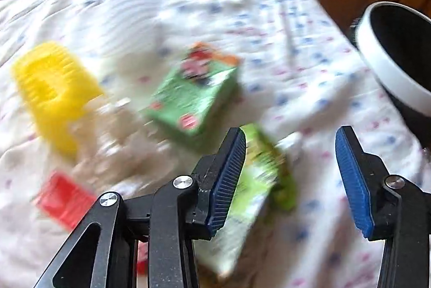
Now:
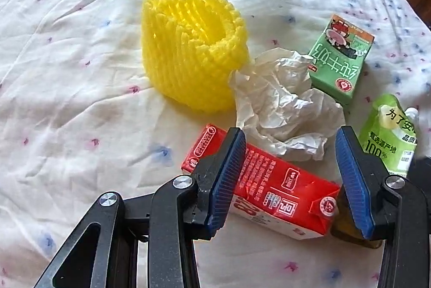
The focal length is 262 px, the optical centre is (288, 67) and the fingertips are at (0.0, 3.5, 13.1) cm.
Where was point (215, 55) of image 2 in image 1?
[53, 108]
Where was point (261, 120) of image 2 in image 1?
[94, 165]
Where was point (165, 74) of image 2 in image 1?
[41, 125]
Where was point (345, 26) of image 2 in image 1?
[204, 53]
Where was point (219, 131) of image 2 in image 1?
[64, 176]
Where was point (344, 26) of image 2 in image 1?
[206, 52]
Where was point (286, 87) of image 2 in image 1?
[110, 133]
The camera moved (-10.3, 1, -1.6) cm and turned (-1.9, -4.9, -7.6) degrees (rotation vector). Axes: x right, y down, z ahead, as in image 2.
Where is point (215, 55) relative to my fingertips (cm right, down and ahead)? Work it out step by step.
Same point in image 1: (53, 108)
Lens distortion: too large to triangulate
Depth ≈ 14.5 cm
Right of the camera = (x − centre x) × depth ÷ focal length = (215 − 288) × 14.5 ÷ 262 = -4.0 cm
Down from the camera = (y − centre y) × depth ÷ focal length = (55 − 67) × 14.5 ÷ 262 = -0.7 cm
Offset = (right, down, depth) − fingertips = (-4.0, -0.7, 14.5) − (0.0, 3.5, 13.1) = (-4.0, -4.2, 1.4) cm
Would closing now pinch that exact spot? no
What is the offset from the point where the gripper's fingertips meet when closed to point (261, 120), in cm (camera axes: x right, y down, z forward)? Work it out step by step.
Same point in image 1: (94, 165)
Lens distortion: too large to triangulate
Depth ≈ 14.5 cm
Right of the camera = (x − centre x) × depth ÷ focal length = (261 − 288) × 14.5 ÷ 262 = -1.5 cm
Down from the camera = (y − centre y) × depth ÷ focal length = (120 − 67) × 14.5 ÷ 262 = 2.9 cm
Offset = (right, down, depth) − fingertips = (-1.5, 2.9, 14.5) − (0.0, 3.5, 13.1) = (-1.5, -0.6, 1.4) cm
Would closing now pinch that exact spot? no
